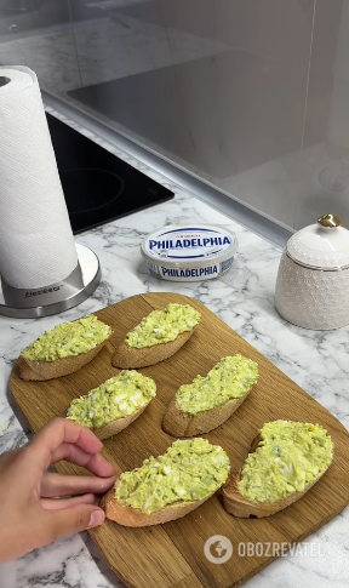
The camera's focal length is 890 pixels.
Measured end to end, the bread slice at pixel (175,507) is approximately 4 inches.
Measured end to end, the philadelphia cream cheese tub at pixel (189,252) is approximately 4 inches.
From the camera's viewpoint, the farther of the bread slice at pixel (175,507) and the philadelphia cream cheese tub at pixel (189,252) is the philadelphia cream cheese tub.
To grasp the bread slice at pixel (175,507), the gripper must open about 2 inches.
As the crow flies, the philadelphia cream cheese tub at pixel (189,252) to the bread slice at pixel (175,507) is 15 inches.
